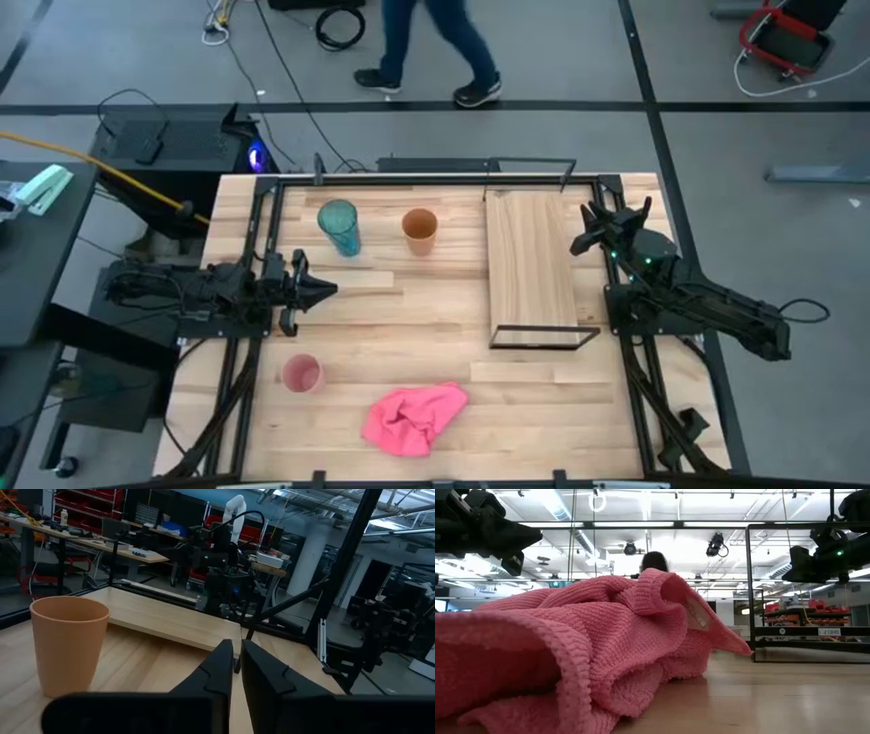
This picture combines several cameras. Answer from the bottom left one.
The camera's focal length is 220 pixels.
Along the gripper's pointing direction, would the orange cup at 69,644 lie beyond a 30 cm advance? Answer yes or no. no
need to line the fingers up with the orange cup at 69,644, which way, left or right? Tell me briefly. Looks like left.
